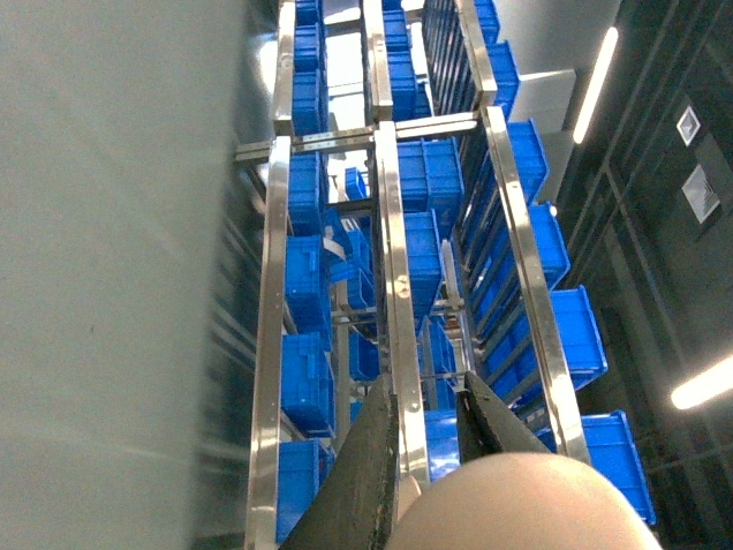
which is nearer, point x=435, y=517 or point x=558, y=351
point x=435, y=517

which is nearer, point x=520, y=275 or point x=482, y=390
point x=482, y=390

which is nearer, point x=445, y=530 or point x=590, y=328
point x=445, y=530

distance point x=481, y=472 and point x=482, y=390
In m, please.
0.029 m

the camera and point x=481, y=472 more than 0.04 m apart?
yes

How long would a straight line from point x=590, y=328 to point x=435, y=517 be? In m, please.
1.795 m

